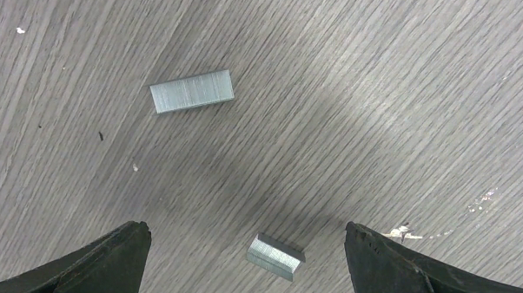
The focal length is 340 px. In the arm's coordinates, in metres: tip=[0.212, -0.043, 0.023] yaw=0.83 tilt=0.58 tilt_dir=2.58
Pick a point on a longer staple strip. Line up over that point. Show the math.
Longer staple strip: at (208, 88)
Where the gripper would land: (248, 219)
Gap right in the image: about -0.016 m
Gap up in the image: about 0.059 m
Image right, in the arm's axes = (cos(yaw), sin(yaw)) = (cos(0.83), sin(0.83)) = (0.675, 0.738)
Image up, in the arm's axes = (-sin(yaw), cos(yaw)) = (-0.738, 0.675)
Move = gap right * image right + gap up * image up = -0.016 * (0.675, 0.738) + 0.059 * (-0.738, 0.675) = (-0.054, 0.028) m
Target = tip + move = (0.212, -0.043) + (-0.054, 0.028) = (0.158, -0.015) m
Length of the move = sqrt((-0.054)^2 + 0.028^2) = 0.061 m
Lined up before the move (within 0.02 m)? 0.061 >= 0.02, so no
